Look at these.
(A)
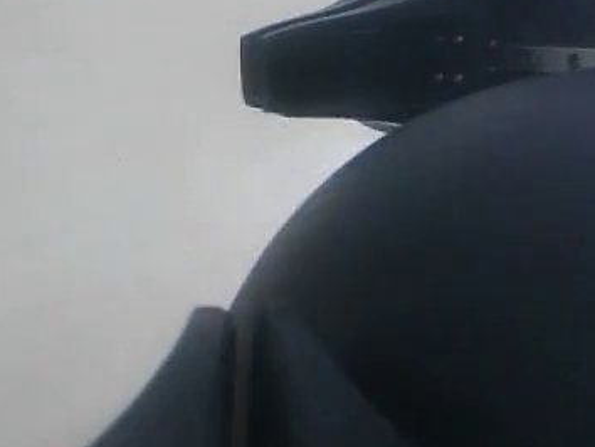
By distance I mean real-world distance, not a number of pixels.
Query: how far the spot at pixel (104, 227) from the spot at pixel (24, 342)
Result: 3.7 in
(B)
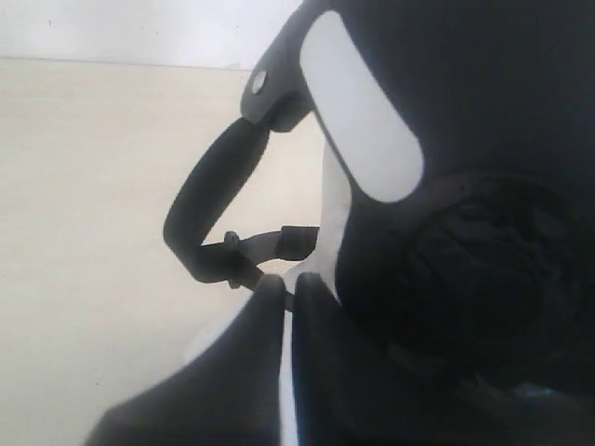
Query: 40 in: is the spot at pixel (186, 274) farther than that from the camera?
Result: no
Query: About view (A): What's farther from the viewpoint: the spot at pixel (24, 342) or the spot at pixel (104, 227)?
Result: the spot at pixel (104, 227)
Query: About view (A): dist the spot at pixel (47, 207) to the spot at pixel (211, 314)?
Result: 15.3 in
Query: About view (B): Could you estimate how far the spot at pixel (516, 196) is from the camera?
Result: 3.3 in
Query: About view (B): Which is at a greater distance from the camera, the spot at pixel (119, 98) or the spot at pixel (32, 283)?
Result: the spot at pixel (119, 98)
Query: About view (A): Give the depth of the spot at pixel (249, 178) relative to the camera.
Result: 23.8 in
